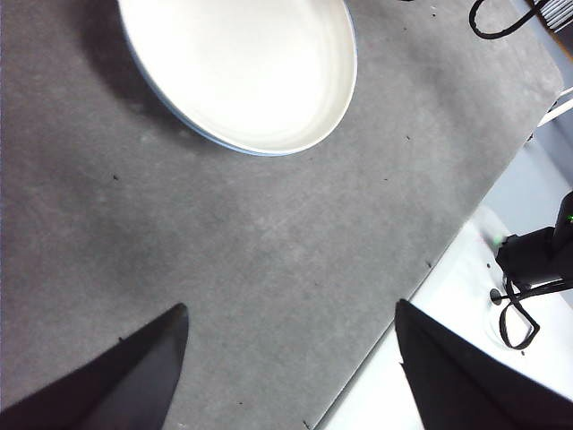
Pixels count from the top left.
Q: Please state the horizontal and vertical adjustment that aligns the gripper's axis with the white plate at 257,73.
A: 3.4 centimeters to the left and 6.2 centimeters up
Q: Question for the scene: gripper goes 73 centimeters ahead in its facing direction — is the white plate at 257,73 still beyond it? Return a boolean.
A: False
